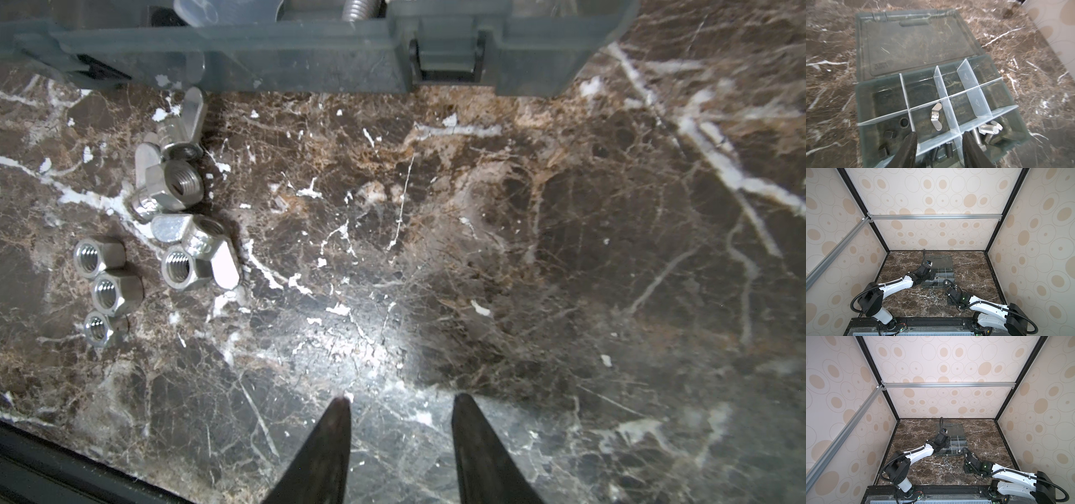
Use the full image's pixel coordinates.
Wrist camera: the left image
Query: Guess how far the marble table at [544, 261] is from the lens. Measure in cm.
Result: 13.1 cm
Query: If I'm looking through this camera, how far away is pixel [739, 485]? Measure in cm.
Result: 11.7 cm
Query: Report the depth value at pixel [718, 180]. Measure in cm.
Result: 11.6 cm
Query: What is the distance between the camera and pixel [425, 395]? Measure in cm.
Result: 14.4 cm
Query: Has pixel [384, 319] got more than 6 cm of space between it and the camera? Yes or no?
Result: Yes
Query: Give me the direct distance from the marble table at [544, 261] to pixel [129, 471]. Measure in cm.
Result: 28.4 cm
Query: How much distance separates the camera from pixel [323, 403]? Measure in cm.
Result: 15.6 cm
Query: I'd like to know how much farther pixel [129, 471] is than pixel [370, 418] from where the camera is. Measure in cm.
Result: 3.6 cm
